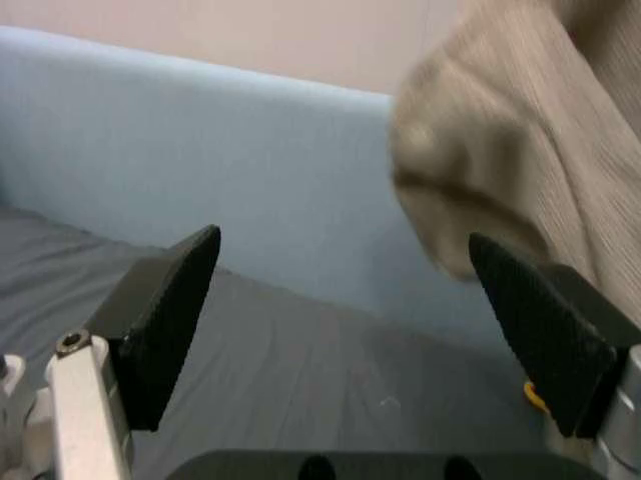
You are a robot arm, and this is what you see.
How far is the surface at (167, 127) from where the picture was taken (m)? Around 0.531 m.
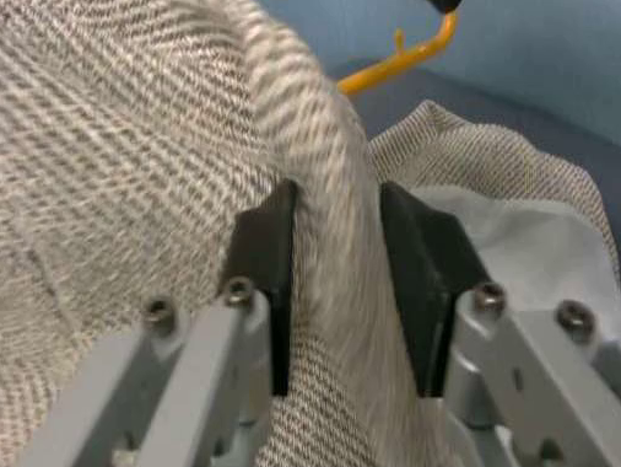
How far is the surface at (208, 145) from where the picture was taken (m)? Around 0.140 m.
